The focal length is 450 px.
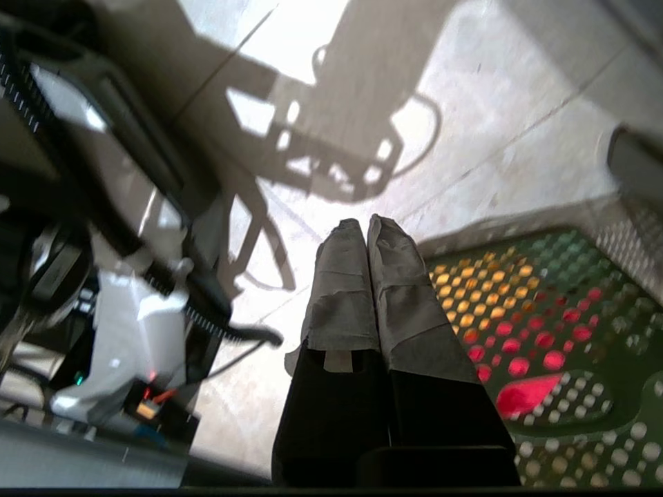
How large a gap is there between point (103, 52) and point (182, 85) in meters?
0.102

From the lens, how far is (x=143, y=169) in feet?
1.332

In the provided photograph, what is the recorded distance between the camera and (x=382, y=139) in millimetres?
609

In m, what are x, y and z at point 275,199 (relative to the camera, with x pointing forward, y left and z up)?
(0.666, 0.085, 0.073)

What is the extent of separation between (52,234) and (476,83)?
0.535m

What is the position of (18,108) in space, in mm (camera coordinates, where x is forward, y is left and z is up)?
(352, 253, 113)

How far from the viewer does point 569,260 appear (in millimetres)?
590

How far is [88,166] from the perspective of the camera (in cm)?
39.7

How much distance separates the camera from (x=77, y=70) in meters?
0.370

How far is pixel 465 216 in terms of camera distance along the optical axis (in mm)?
675

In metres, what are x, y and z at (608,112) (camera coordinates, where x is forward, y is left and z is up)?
(0.576, -0.361, 0.178)

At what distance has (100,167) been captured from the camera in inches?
15.79

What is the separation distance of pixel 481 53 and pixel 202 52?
0.344m

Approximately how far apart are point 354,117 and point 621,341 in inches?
16.02

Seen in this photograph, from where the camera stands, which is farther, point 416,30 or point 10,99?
point 416,30

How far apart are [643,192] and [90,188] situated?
0.610 m

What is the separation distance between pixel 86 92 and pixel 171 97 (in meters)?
0.228

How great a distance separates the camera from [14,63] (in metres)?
0.339

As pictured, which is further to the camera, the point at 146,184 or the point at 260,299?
the point at 260,299

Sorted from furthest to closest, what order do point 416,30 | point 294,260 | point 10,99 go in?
point 294,260 > point 416,30 > point 10,99

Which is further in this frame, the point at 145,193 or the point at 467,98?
the point at 467,98

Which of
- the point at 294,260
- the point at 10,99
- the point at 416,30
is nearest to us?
the point at 10,99

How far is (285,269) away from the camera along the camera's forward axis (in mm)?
742
